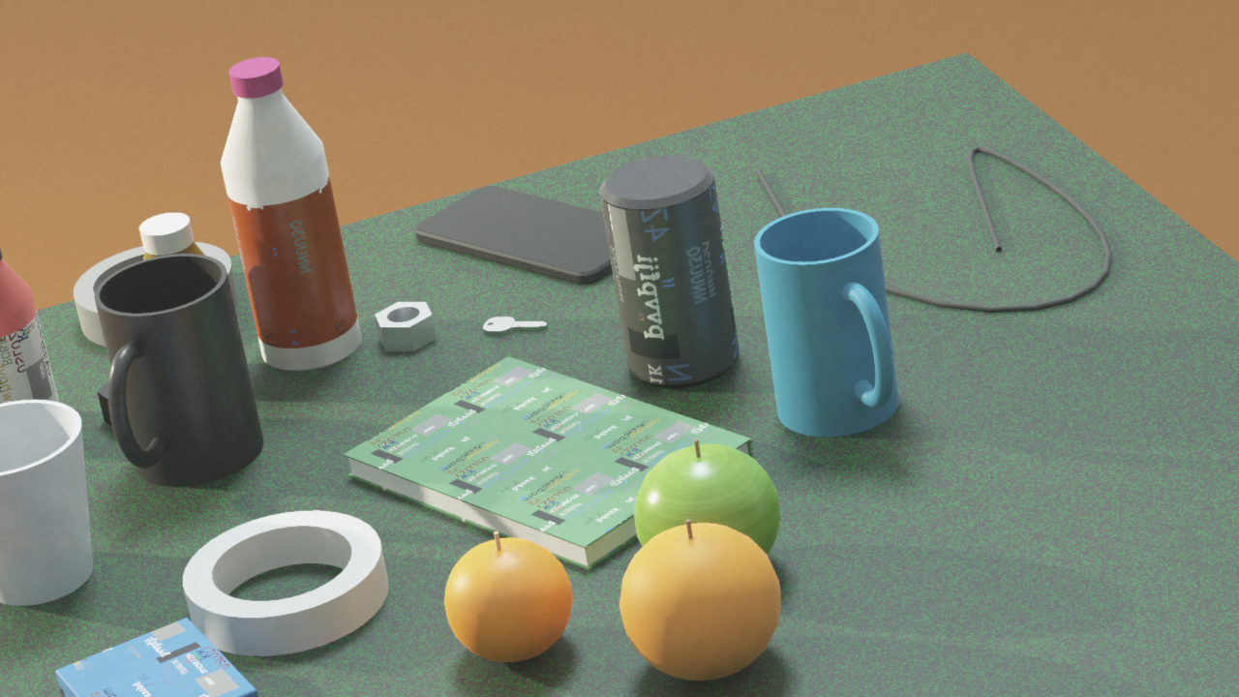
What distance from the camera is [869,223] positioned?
6.311ft

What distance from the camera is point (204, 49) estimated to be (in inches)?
186.60

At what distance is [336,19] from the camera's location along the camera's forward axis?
4.769m

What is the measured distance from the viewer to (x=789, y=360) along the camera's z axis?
1925mm

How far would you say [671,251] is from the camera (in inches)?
77.47

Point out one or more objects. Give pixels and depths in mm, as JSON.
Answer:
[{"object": "phone", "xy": [524, 233], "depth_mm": 2209}, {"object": "can", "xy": [670, 271], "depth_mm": 1973}]

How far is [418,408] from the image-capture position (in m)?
2.037

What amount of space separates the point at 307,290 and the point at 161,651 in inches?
14.00

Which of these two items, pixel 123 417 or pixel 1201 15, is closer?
pixel 123 417

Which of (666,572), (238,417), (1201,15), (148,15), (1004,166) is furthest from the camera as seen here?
(148,15)

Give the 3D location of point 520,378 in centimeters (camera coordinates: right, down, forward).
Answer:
(-5.8, 1.8, 202.0)

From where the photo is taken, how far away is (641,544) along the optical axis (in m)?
1.812

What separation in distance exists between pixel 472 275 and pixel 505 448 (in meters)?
0.259

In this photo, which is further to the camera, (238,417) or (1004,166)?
(1004,166)

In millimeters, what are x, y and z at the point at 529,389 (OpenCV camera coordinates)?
(-52, 24, 2007)

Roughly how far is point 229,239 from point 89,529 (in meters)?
2.286

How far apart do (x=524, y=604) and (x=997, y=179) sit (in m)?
0.589

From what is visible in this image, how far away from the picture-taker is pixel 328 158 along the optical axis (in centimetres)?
435.3
